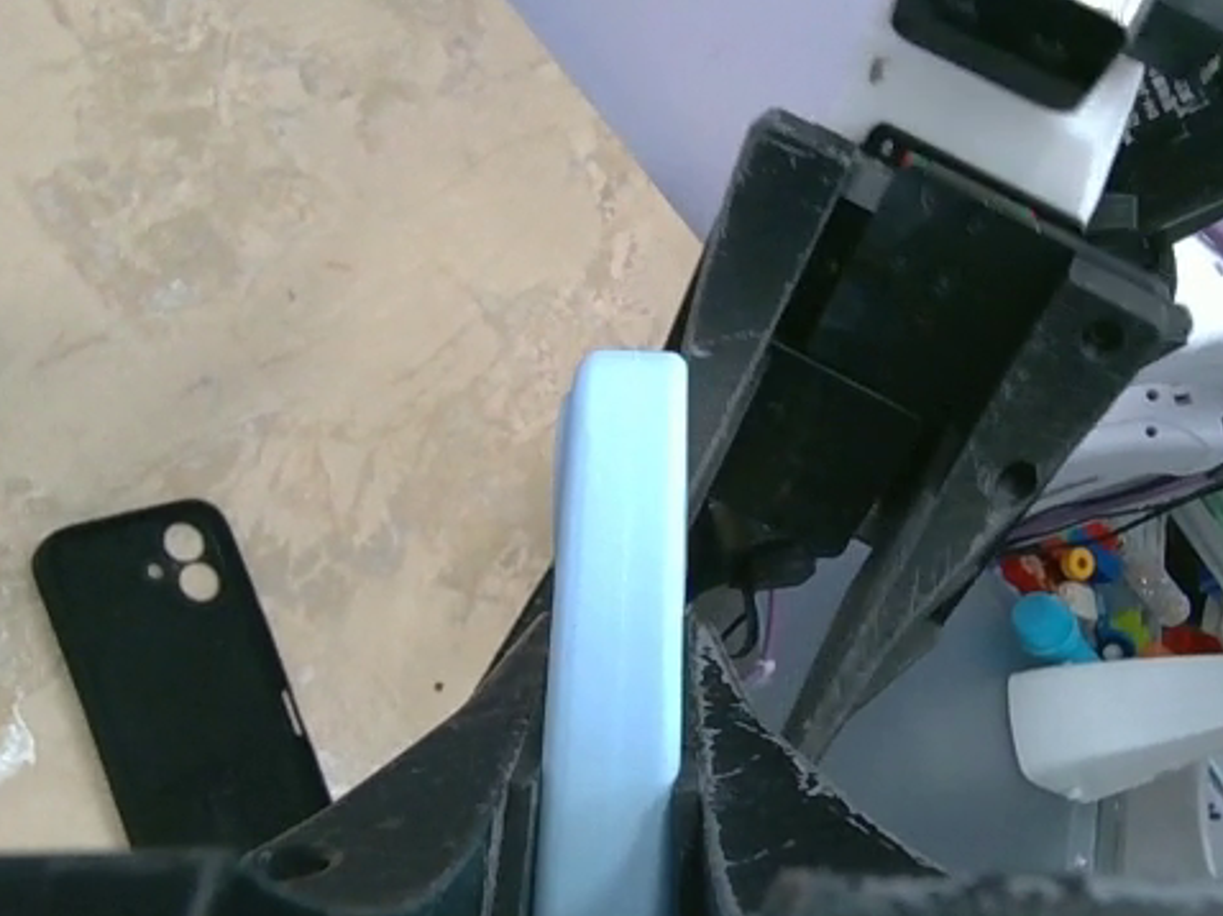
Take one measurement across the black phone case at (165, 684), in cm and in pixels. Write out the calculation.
Actual size ~ 7.6 cm
Edges: (86, 713), (276, 644)
Size in the image = sqrt((276 - 86)**2 + (713 - 644)**2) = 202 px
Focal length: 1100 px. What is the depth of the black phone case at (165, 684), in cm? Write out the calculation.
Depth = focal length * actual size / size in the image = 1100 * 7.6 / 202 = 41.4 cm
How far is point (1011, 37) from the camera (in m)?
0.202
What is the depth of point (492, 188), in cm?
67.0
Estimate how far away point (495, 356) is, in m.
0.622
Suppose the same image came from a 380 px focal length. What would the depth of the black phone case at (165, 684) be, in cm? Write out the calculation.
Depth = focal length * actual size / size in the image = 380 * 7.6 / 202 = 14.3 cm
